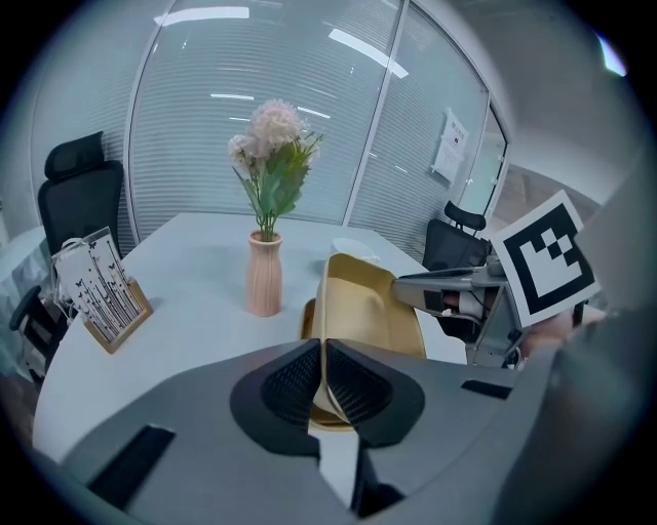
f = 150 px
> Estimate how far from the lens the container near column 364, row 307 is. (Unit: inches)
approx. 7.1 in
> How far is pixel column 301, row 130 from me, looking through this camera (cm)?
approx. 13.9 cm
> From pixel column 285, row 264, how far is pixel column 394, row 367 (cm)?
approx. 34.4 cm
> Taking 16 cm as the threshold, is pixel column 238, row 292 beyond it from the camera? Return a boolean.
true
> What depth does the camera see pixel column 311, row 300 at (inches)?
approx. 8.8 in
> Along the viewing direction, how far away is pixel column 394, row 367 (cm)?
approx. 6.5 cm
